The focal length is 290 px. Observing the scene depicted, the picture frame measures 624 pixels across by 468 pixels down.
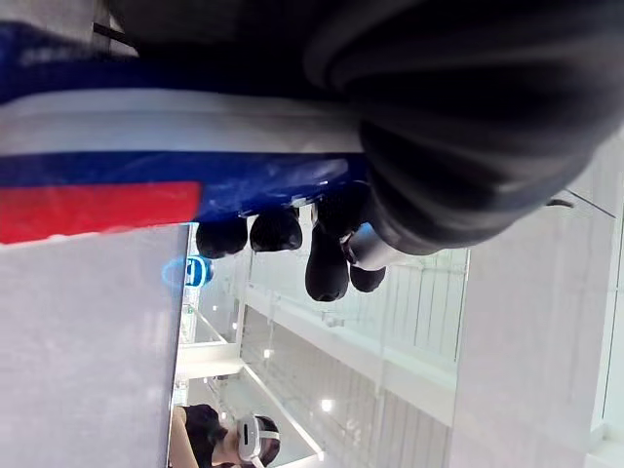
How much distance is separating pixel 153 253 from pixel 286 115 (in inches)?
10.72

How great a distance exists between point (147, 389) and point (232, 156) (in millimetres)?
316

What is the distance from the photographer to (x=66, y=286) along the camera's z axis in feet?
0.822

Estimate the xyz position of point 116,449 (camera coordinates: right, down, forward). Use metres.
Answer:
(-0.196, 0.196, 0.278)

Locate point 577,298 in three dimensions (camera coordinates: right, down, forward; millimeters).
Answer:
(645, 136, 739)

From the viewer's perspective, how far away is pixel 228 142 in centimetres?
6.7

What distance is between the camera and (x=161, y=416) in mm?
300

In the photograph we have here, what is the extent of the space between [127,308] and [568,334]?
3.090 ft

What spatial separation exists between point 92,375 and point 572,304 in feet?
3.174

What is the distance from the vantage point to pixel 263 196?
0.081 m

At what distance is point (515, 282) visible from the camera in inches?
31.48

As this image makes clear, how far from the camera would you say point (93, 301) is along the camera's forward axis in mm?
262

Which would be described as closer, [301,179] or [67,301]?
[301,179]

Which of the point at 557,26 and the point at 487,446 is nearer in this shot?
the point at 557,26

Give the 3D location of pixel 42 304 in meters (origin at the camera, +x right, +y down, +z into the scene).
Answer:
(-0.233, 0.050, 0.242)

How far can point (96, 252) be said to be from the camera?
10.27 inches

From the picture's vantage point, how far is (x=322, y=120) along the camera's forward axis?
7.1cm

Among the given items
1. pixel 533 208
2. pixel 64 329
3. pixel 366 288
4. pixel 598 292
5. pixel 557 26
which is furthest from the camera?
pixel 598 292

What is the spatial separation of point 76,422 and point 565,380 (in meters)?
0.970

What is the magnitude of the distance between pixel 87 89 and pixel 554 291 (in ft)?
3.167

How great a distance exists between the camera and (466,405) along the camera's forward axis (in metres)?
0.850

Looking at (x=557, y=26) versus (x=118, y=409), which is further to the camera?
(x=118, y=409)

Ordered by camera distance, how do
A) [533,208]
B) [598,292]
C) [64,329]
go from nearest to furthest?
1. [533,208]
2. [64,329]
3. [598,292]
